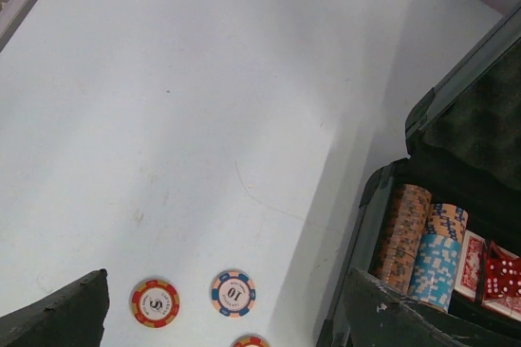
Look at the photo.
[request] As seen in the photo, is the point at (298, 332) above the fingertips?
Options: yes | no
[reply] no
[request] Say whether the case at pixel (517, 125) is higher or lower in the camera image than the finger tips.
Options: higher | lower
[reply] higher
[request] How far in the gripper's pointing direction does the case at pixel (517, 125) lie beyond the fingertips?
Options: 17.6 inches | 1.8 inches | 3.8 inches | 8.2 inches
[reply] 8.2 inches
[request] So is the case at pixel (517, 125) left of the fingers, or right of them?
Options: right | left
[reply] right
